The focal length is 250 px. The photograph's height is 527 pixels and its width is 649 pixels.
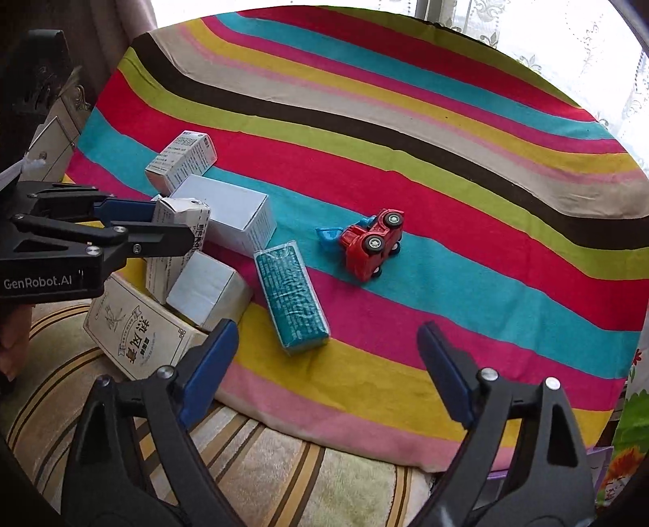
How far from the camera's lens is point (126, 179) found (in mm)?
236

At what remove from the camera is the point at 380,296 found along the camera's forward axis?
0.586 ft

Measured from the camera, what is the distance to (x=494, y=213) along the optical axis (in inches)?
8.87

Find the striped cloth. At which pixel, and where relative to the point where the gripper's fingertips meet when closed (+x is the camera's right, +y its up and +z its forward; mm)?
(446,170), offset (133, 129, 124)

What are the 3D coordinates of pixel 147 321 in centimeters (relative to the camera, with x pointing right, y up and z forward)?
(-10.5, -4.1, 11.2)

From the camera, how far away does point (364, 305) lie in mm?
175

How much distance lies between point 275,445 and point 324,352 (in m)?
0.073

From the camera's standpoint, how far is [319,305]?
14.8 cm

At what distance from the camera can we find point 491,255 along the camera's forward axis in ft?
0.653

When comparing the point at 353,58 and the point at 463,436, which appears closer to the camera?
the point at 463,436

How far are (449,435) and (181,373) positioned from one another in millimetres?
170

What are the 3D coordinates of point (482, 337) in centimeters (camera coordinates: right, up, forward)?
(12.1, -6.7, 16.1)

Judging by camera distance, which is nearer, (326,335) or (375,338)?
(326,335)

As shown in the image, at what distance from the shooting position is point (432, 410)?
135mm

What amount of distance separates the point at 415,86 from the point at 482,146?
0.168 meters

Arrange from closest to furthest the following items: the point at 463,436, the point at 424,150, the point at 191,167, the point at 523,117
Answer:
the point at 463,436 → the point at 191,167 → the point at 424,150 → the point at 523,117

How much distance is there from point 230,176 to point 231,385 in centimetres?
19.7

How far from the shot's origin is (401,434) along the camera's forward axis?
12.8 centimetres
